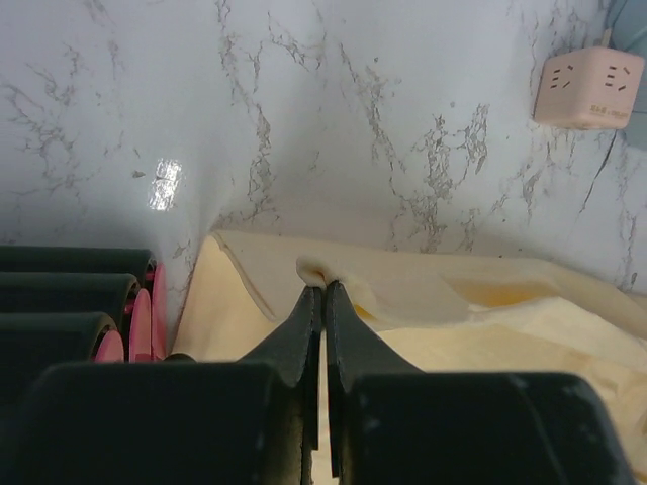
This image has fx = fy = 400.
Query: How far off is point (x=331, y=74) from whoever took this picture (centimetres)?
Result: 31.9
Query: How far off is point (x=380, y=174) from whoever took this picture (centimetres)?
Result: 34.9
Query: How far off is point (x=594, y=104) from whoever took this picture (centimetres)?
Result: 31.9
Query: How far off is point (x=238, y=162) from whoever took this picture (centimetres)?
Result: 31.8
